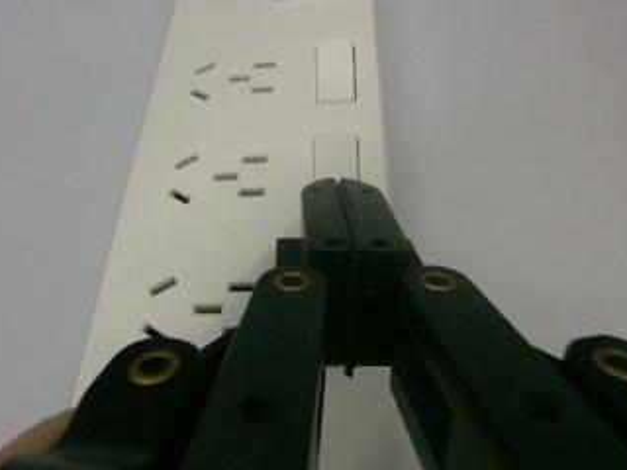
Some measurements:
i need the depth for point (320, 173)
A rough figure will do.
=> Around 5 inches.
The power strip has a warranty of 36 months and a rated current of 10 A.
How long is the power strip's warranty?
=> The power strip's warranty is 36 months.
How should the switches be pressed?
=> Press them gently with the fingertips and keep clear of the socket slots.
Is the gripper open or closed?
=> The gripper is closed.
The square switch at (337, 159) is how far from the camera? A rough figure will do.
=> Around 5 inches.
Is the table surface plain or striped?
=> Plain
How far does the power strip at (267, 177) lie from the point of view of this shot? A rough figure will do.
=> Around 6 inches.
quick check: point (357, 153) or point (371, 445) closer to cam?
=> Point (371, 445).
